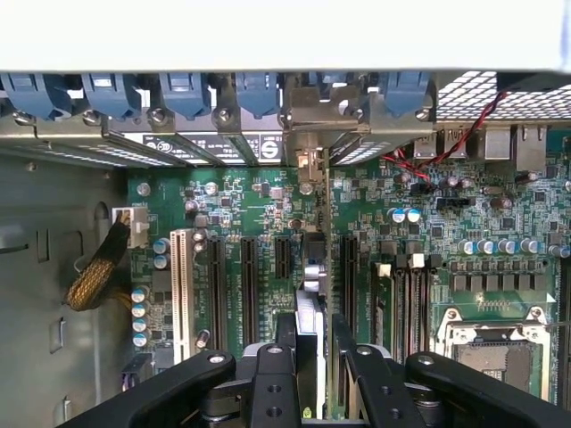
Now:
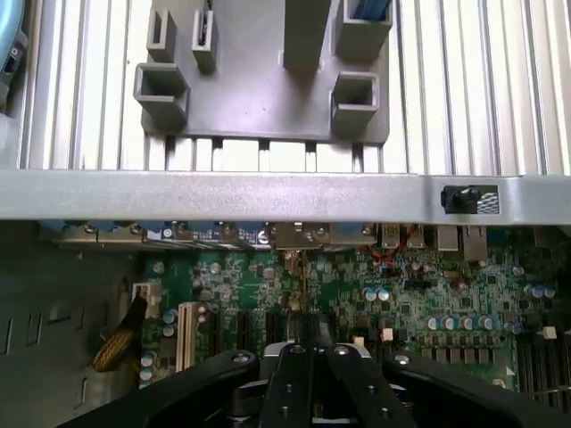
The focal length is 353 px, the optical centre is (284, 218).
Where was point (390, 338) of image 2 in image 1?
[421, 264]
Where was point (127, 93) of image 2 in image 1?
out of view
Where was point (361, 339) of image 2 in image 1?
[387, 266]
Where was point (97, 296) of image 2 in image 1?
[66, 221]
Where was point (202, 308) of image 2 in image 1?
[198, 236]
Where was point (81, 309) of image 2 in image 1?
[44, 237]
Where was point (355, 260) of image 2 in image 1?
[379, 176]
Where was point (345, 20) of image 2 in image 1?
out of view
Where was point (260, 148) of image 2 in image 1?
hidden
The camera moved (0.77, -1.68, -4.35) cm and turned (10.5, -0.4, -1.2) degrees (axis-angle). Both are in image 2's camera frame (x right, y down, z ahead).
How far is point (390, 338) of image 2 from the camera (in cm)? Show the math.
Same point in image 1: (421, 264)
Lens distortion: small
With the camera's turn undone = (421, 264) rotated by (-10.5, 0.4, 1.2) degrees = (428, 335)
Disparity in x = 428 - 390 = 38 px
Pixels from centre = 428 - 284 = 144 px
Depth = (focal length * move right - pixels from centre * move ahead) / disparity = (353 * 0.77 - 144 * (-4.35)) / 38 = (271.81 - (-626.4)) / 38 = 898.21 / 38 = 23.6 cm
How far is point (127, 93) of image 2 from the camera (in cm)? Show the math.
Same point in image 1: out of view, so can't triangulate
Depth by eye ~ 29.5 cm
